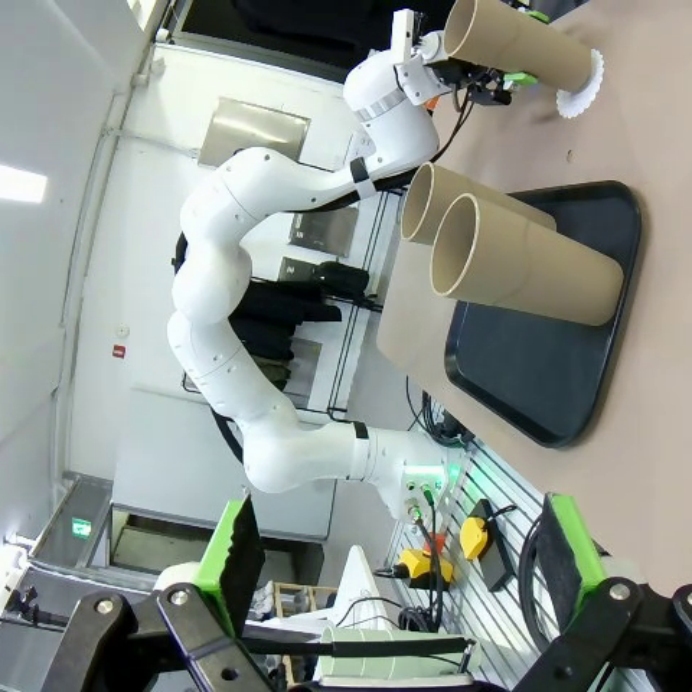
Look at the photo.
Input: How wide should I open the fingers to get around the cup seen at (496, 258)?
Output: 7.3 cm
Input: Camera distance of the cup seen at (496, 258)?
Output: 38.2 cm
